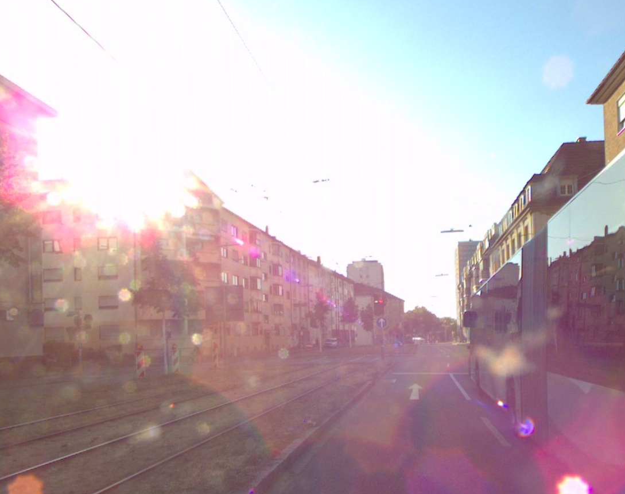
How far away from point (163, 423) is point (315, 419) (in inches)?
118

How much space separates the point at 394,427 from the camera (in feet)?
29.4

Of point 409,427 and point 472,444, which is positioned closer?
point 472,444

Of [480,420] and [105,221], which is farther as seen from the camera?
[105,221]

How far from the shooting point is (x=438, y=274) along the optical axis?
61606 mm

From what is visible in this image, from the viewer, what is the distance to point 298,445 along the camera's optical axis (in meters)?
7.03

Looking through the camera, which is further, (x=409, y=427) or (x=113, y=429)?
(x=113, y=429)

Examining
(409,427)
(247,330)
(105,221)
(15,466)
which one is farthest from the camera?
(247,330)

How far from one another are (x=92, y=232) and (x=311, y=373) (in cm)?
3758

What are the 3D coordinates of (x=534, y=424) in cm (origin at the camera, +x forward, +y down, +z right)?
(637, 214, 275)

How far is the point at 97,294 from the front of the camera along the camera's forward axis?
5475cm

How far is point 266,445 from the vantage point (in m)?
7.02

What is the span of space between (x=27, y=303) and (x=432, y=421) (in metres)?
27.7

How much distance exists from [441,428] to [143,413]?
6694 millimetres

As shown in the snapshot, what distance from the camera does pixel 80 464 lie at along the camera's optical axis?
22.6 ft

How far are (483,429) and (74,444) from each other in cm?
638

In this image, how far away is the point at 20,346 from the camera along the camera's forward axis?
3044cm

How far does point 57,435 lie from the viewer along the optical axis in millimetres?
9492

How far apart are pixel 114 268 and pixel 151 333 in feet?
22.3

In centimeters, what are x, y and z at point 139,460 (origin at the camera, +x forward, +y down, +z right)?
(702, 269, -215)

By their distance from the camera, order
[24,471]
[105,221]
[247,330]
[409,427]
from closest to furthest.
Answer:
1. [24,471]
2. [409,427]
3. [105,221]
4. [247,330]

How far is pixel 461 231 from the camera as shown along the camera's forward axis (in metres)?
37.4

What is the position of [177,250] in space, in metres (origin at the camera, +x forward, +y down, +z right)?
(55.19, 0.63, -12.39)
